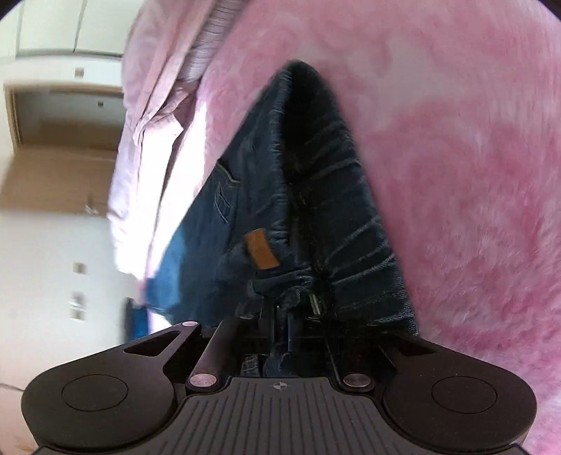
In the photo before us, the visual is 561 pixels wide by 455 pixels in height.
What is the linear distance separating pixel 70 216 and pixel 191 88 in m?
2.166

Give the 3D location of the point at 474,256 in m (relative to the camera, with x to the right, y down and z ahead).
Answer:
(0.092, 0.006, 0.099)

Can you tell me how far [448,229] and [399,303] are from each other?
0.152 feet

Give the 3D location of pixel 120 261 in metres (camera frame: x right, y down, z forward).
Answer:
(-0.705, 0.079, 0.989)

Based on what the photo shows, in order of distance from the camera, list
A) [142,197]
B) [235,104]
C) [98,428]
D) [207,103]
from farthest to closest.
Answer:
[142,197] > [207,103] > [235,104] > [98,428]

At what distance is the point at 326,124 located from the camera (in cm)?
17.2

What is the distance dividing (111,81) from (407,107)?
230.7cm

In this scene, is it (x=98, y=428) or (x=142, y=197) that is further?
(x=142, y=197)

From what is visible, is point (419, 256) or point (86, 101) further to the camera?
point (86, 101)

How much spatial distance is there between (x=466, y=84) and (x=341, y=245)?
0.122 m

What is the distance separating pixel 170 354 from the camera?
0.066 meters

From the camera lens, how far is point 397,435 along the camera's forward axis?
3.7 cm

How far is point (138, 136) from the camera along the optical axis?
553 millimetres

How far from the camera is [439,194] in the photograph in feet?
0.383

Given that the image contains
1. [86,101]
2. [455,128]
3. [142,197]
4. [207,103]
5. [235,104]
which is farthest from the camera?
[86,101]

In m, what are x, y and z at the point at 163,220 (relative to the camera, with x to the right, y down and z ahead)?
(-0.362, -0.069, 0.742)

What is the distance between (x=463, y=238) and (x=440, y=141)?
53mm

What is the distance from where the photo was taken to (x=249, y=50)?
0.320m

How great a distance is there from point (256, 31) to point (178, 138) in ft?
1.268

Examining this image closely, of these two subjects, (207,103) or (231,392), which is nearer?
(231,392)

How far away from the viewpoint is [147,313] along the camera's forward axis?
0.964 meters

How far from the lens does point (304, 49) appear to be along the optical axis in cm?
21.5

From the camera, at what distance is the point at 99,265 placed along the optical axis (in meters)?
1.896
